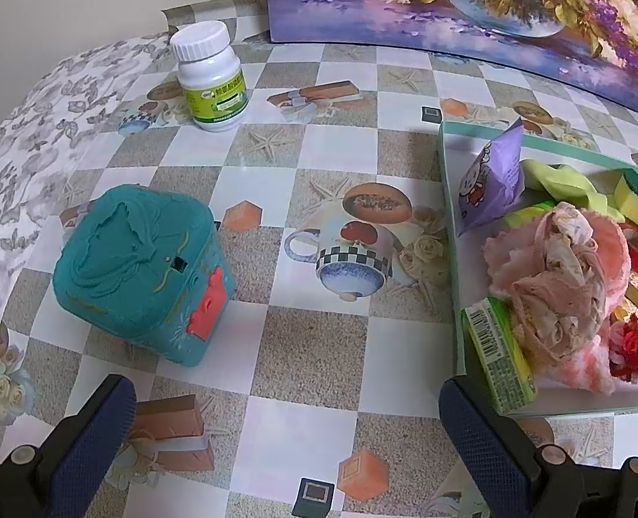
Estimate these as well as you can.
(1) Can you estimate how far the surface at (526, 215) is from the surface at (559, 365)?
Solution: I'd say 4.3 inches.
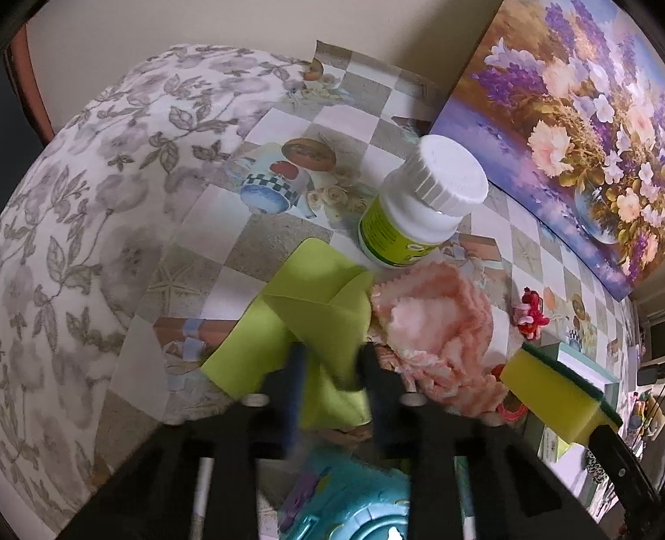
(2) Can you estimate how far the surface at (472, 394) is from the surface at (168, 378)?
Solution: I'd say 8.2 inches.
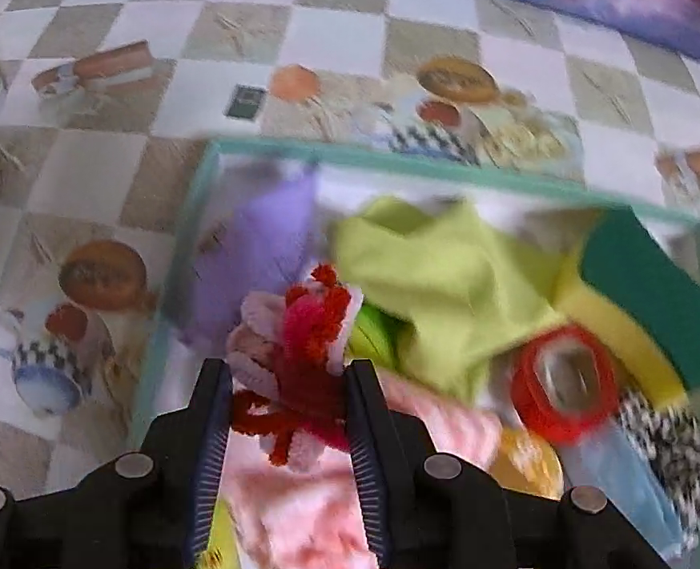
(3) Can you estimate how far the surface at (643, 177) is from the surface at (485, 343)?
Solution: I'd say 6.9 inches.
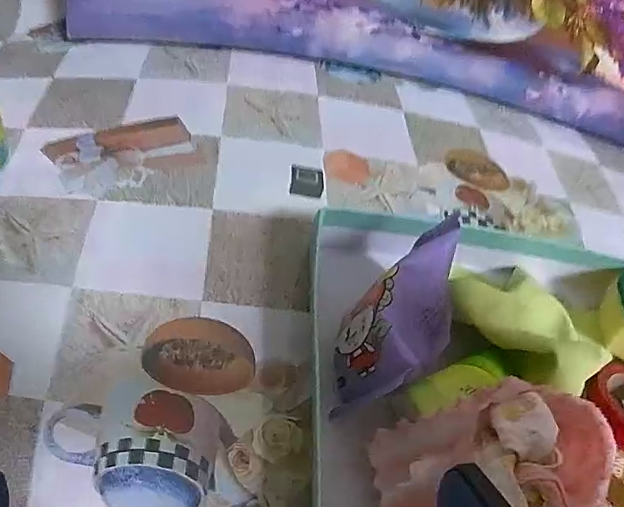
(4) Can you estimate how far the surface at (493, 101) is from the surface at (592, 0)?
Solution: I'd say 5.7 inches.
